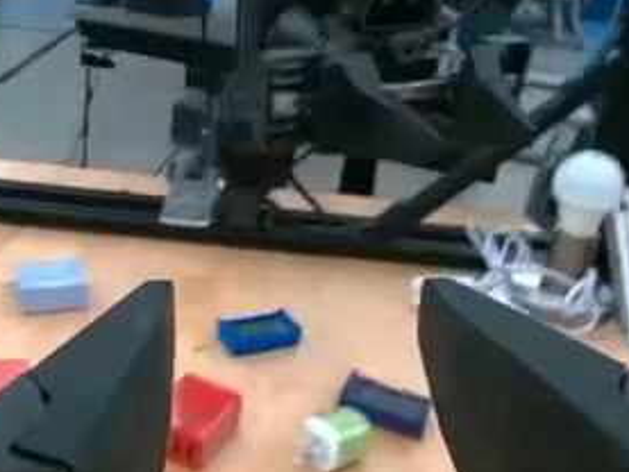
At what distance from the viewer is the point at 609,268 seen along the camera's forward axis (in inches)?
29.84

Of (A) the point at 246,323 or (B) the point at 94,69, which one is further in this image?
(B) the point at 94,69

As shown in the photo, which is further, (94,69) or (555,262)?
(94,69)

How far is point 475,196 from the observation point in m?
1.015

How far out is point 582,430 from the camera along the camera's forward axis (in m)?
0.071

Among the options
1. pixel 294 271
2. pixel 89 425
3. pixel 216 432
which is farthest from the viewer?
pixel 294 271

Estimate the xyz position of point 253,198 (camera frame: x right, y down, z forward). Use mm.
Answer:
(-66, -40, 778)

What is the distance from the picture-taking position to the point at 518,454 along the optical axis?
83 millimetres

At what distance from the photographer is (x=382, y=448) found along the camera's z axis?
1.710 ft

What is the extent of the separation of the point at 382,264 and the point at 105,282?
285 mm

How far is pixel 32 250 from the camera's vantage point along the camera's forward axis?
69.4 cm

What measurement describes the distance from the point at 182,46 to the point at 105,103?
3056 millimetres

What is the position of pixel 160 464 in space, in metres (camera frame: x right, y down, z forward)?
(-0.019, 0.028, 0.093)

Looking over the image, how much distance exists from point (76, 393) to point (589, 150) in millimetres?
753

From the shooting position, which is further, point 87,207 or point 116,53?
point 116,53

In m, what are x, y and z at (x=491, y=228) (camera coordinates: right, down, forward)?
(0.182, -0.010, 0.797)

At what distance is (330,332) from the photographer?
0.644 metres

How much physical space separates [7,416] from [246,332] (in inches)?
21.36

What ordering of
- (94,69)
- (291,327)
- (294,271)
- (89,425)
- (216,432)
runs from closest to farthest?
(89,425), (216,432), (291,327), (294,271), (94,69)

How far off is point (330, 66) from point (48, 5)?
18.609ft

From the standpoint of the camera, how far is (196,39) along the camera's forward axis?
3.622 feet

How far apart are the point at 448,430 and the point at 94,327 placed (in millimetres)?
48

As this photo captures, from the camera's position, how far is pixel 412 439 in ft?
1.751
